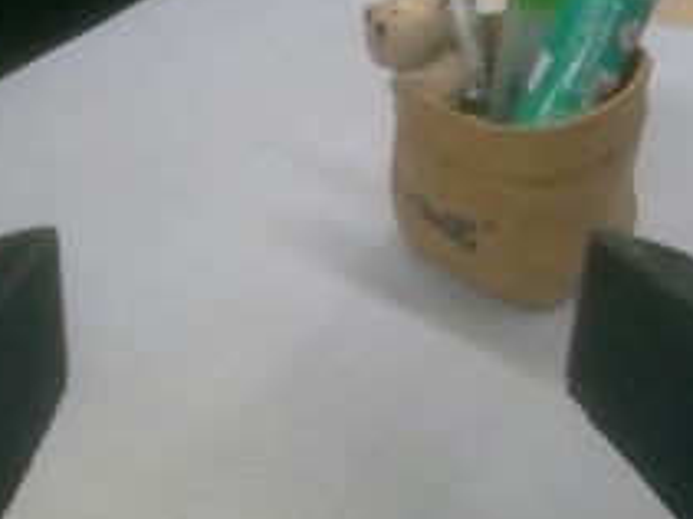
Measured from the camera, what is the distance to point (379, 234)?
0.304m

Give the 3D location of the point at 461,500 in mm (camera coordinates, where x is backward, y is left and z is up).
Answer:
(-215, -32, -69)

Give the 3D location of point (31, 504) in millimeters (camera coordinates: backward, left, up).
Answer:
(-228, 104, -81)

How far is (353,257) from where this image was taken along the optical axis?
0.967ft

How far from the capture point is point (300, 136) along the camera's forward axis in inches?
14.47

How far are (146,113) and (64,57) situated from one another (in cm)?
13.1

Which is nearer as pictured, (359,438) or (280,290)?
(359,438)

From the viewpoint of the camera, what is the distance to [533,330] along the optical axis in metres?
0.256

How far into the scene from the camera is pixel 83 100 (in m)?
0.434

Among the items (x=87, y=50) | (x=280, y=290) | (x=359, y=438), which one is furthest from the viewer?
(x=87, y=50)

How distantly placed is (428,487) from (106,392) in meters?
0.121

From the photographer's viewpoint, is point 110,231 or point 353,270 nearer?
point 353,270

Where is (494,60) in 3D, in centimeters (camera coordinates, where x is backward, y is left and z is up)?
(-25.8, -5.1, 7.1)

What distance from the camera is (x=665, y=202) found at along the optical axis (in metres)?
0.295

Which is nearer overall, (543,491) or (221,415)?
(543,491)

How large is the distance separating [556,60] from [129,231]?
0.202 metres

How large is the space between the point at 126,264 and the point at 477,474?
175 millimetres

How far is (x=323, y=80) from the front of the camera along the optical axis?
406 millimetres

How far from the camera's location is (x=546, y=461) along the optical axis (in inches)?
8.68

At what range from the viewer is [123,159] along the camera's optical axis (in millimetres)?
377

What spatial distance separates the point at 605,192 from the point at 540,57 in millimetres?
47

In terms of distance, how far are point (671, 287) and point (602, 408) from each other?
0.021 m

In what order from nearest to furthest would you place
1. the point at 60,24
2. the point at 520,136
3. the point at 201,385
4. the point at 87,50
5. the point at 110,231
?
1. the point at 520,136
2. the point at 201,385
3. the point at 110,231
4. the point at 87,50
5. the point at 60,24
